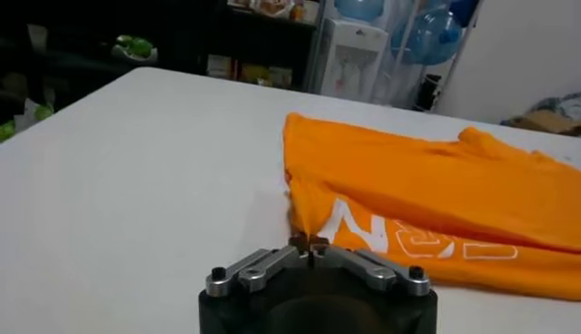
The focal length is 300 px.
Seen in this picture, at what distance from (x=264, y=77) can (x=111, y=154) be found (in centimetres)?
160.4

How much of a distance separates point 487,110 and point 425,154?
2.189 m

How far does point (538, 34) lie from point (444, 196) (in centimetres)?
233.2

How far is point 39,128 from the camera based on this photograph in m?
0.337

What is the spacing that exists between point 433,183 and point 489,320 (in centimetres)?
19.3

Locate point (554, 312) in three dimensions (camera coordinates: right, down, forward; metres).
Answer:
(0.210, 0.115, 0.238)

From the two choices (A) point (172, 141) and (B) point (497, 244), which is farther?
(A) point (172, 141)

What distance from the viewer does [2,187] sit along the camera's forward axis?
0.821ft

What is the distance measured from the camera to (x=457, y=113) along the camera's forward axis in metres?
2.211

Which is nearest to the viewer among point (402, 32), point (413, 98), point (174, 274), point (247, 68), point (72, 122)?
point (174, 274)

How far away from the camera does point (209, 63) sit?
1.761 meters

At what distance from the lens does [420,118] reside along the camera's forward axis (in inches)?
24.83

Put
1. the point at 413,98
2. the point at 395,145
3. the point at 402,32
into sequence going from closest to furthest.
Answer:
1. the point at 395,145
2. the point at 402,32
3. the point at 413,98

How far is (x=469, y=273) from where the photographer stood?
0.249m

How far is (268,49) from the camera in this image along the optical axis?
181.4 centimetres

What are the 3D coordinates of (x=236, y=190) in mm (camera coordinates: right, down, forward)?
(-58, 21, 305)

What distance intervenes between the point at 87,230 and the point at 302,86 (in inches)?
67.76

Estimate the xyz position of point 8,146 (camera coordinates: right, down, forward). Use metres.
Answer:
(-0.288, -0.023, 0.299)

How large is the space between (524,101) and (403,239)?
100.90 inches

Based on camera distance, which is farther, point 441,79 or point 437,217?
point 441,79

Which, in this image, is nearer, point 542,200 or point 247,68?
point 542,200

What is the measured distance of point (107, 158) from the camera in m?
0.312

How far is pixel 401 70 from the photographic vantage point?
2011 mm
